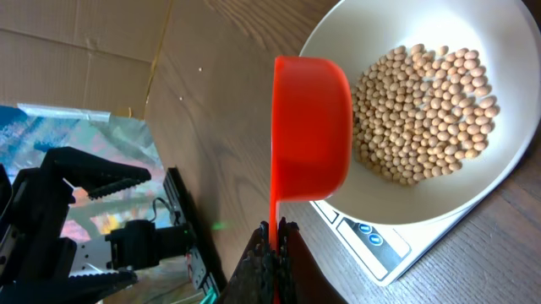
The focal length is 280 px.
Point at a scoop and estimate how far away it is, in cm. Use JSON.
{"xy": [313, 119], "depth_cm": 9.2}
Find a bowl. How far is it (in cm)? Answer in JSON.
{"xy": [365, 28], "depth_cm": 21.6}
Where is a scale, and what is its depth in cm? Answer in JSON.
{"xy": [385, 248], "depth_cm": 25.5}
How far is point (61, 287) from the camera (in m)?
0.191
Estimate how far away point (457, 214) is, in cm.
21.0
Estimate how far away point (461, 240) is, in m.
0.225
